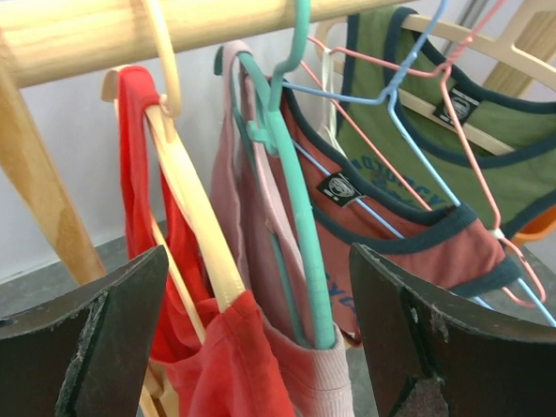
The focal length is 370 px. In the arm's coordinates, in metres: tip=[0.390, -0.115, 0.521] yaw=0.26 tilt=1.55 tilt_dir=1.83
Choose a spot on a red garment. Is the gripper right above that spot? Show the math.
Red garment: at (225, 379)
Where the gripper would land: (251, 285)
Offset right in the picture ≈ -0.009 m
Offset up in the picture ≈ -0.034 m
Picture right, in the arm's axes = (cos(yaw), sin(yaw)) = (cos(0.26), sin(0.26)) = (0.966, 0.257)
Picture up, in the arm's axes = (-sin(yaw), cos(yaw)) = (-0.257, 0.966)
Move = offset right × picture right + offset up × picture up = -0.009 × (0.966, 0.257) + (-0.034) × (-0.257, 0.966) = (0.000, -0.035) m
New position = tip + move = (0.390, -0.115) + (0.000, -0.035) = (0.390, -0.150) m
Length of the move = √(0.000² + (-0.035)²) = 0.035 m
Lined up (within 0.02 m)? 0.035 ≥ 0.02, so no
